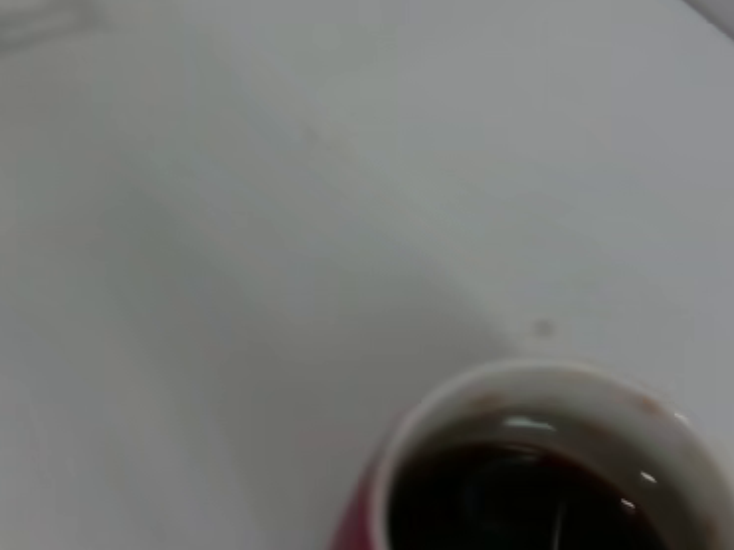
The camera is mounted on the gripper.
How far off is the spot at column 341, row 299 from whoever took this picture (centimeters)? Around 36.9 cm.
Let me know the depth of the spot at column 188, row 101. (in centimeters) 40.5 cm, roughly.
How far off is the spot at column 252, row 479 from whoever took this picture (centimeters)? I'd estimate 33.4 cm.
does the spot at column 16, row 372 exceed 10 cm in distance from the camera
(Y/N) Y.
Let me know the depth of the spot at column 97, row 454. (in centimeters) It's 33.3 cm away.
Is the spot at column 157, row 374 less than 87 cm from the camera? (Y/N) Y.
